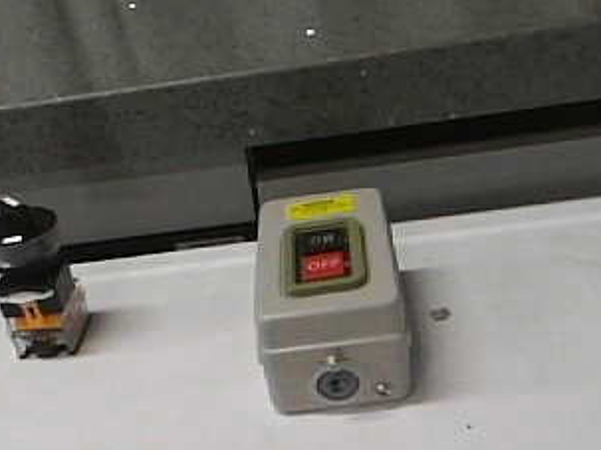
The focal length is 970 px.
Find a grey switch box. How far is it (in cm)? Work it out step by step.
Pixel: (336, 339)
Edges: (254, 312), (401, 291)
Apparent span = sqrt((401 - 254)^2 + (312 - 291)^2) = 148 px
Real span ≈ 5.6 cm
Depth = focal length * real span / apparent span = 970 * 5.6 / 148 = 36.7 cm
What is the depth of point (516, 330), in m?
0.42
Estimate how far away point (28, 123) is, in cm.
49.1
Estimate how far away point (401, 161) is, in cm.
50.4
